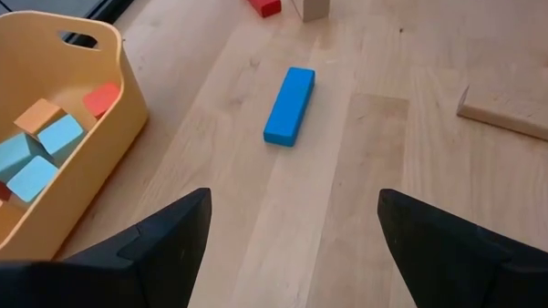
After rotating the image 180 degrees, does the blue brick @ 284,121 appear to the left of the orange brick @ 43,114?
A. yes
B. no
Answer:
A
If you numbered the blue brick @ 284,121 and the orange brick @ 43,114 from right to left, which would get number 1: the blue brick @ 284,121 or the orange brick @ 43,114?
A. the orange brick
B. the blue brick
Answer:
B
